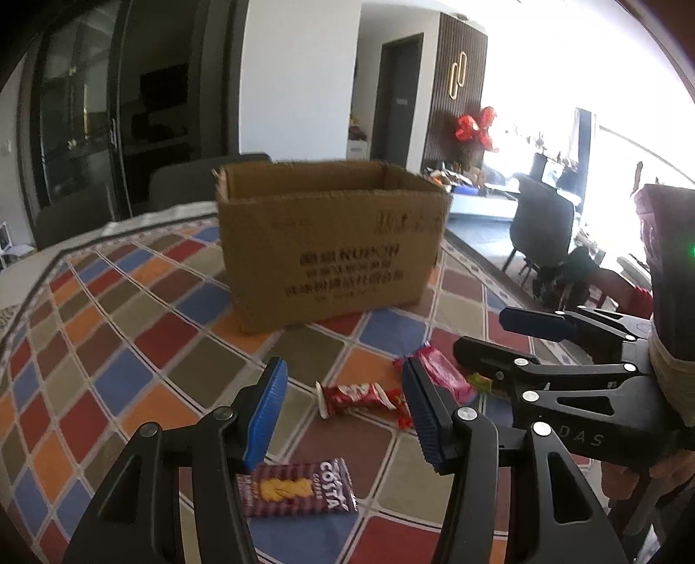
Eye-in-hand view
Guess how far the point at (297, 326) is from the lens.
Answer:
The estimated depth of the point at (297, 326) from the camera is 1.0 ft.
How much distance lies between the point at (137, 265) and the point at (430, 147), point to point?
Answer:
The point at (137, 265) and the point at (430, 147) sit about 8.8 ft from each other.
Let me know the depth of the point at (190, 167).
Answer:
Looking through the camera, the point at (190, 167) is about 1.9 ft away.
